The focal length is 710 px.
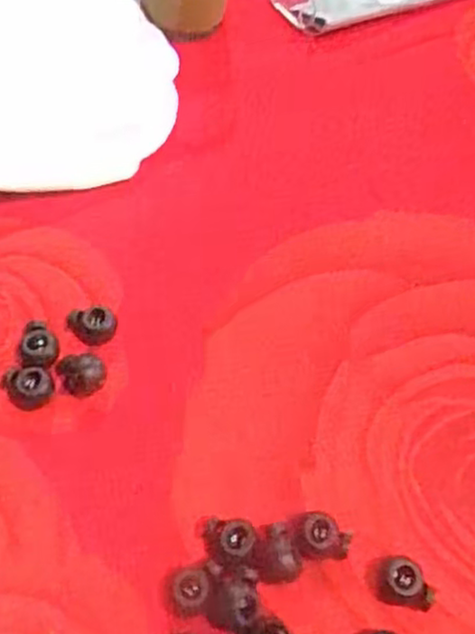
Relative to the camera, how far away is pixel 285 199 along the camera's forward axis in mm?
335

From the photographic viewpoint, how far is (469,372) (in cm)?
29.5

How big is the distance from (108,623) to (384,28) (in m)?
0.337

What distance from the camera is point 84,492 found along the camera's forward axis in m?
0.268

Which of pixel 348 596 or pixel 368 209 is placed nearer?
pixel 348 596

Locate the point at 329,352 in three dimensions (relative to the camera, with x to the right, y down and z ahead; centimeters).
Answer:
(3.8, 1.5, 29.8)

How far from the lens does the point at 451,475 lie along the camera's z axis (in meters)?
0.274

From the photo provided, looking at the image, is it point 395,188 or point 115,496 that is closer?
point 115,496

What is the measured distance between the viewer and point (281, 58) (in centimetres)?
38.7

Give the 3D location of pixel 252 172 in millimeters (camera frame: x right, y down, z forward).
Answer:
(7, -71, 344)

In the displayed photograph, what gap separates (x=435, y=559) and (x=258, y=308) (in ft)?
0.394

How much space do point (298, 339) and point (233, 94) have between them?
148mm

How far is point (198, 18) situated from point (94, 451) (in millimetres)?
235

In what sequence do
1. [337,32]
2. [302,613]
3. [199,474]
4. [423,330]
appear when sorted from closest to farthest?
1. [302,613]
2. [199,474]
3. [423,330]
4. [337,32]

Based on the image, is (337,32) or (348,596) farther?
(337,32)

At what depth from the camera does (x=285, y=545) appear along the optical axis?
250 mm

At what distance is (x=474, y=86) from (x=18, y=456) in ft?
0.981

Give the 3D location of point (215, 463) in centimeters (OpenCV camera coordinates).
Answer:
(-0.8, 5.5, 27.6)

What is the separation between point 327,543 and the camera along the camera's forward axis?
0.251 meters

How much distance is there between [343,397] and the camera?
287 millimetres

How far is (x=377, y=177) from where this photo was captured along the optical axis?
34.6 centimetres

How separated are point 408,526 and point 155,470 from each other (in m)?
0.096

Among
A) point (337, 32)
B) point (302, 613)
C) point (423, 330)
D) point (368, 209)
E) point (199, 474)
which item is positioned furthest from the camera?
point (337, 32)
